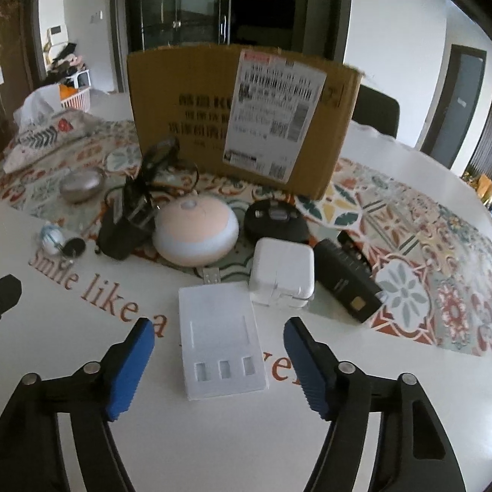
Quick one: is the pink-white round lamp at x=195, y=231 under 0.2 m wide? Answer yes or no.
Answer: yes
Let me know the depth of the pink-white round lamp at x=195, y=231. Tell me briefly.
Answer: Depth: 0.170 m.
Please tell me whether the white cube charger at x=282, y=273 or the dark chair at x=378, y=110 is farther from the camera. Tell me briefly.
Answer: Probably the dark chair.
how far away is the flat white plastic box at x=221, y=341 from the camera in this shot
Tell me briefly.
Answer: 0.136 m from the camera.
